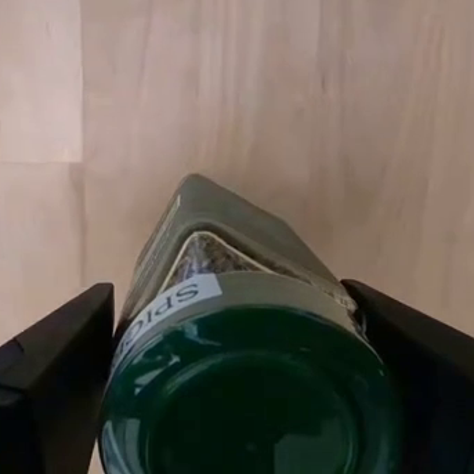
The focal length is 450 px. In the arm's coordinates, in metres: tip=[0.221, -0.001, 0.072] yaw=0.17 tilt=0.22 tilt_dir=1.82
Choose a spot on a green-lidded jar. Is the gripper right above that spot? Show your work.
Green-lidded jar: at (241, 351)
Going straight down, the gripper lands at: (223, 310)
Offset right in the image ≈ -0.001 m
Offset up in the image ≈ 0.009 m (as if seen from straight overhead; perspective puts the point's pixel below the landing spot)
Image right, in the arm's axes = (cos(yaw), sin(yaw)) = (cos(0.17), sin(0.17)) = (0.986, 0.169)
Image up, in the arm's axes = (-sin(yaw), cos(yaw)) = (-0.169, 0.986)
Move = offset right × image right + offset up × image up = -0.001 × (0.986, 0.169) + 0.009 × (-0.169, 0.986) = (-0.003, 0.009) m
Goal = tip + move = (0.221, -0.001) + (-0.003, 0.009) = (0.218, 0.008) m
Distance to move = √((-0.003)² + 0.009²) = 0.009 m
Lined up (within 0.02 m)? 0.009 < 0.02, so yes
